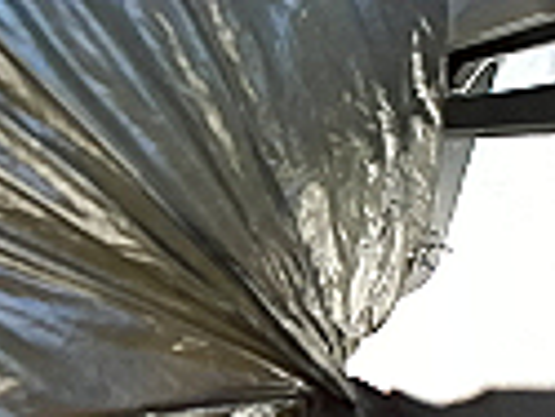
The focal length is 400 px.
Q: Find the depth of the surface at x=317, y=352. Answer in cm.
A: Approx. 13.2cm
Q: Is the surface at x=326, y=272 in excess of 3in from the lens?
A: Yes
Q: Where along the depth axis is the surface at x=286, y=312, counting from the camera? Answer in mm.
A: Approx. 131mm
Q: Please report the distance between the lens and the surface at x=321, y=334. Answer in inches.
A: Approx. 5.4in
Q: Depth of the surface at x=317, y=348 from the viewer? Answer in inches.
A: Approx. 5.2in
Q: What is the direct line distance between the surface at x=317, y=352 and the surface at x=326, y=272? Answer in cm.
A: Approx. 2.7cm
